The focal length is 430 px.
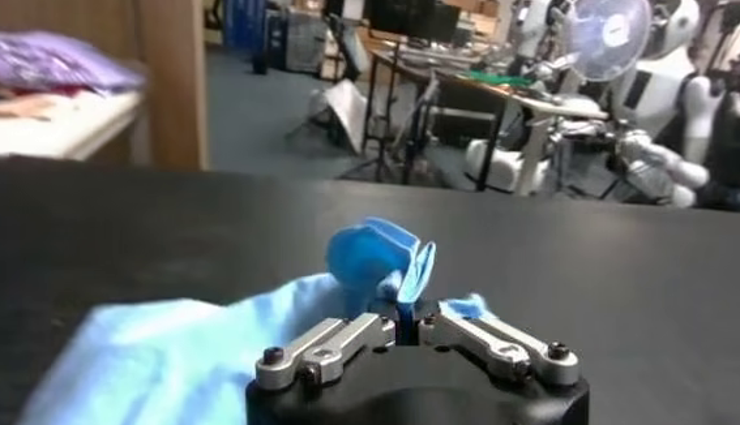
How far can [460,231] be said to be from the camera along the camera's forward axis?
1.734 ft

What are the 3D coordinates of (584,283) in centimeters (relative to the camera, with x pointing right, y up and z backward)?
(23.3, -7.7, -45.9)

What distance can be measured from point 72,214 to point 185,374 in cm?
27.2

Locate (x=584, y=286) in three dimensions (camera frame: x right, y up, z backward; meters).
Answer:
(0.232, -0.080, -0.456)

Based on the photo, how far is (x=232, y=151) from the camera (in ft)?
9.566

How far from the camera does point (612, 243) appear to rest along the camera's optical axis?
22.22 inches

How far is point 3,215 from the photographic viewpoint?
41.6 cm

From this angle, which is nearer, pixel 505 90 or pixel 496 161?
pixel 505 90

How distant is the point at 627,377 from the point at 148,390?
1.131ft

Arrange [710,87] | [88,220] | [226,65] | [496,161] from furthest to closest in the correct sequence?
[226,65] → [496,161] → [710,87] → [88,220]

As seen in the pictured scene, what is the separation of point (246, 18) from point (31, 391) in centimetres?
688.9

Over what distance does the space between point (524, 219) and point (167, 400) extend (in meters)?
0.488

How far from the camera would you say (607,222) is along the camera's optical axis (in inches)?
24.74

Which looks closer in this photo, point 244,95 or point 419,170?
point 419,170

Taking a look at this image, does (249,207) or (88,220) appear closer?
(88,220)

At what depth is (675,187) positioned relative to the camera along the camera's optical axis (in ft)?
5.743

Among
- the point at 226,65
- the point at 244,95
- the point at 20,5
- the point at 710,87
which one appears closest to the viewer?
the point at 20,5

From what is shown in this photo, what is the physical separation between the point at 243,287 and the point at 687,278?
51.3 cm

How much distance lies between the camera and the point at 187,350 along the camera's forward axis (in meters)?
0.277

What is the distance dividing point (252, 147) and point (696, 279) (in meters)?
2.870

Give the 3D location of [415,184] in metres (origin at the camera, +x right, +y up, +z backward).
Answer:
(0.302, 0.184, -2.822)

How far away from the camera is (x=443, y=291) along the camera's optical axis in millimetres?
407

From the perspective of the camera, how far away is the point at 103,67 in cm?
83.7
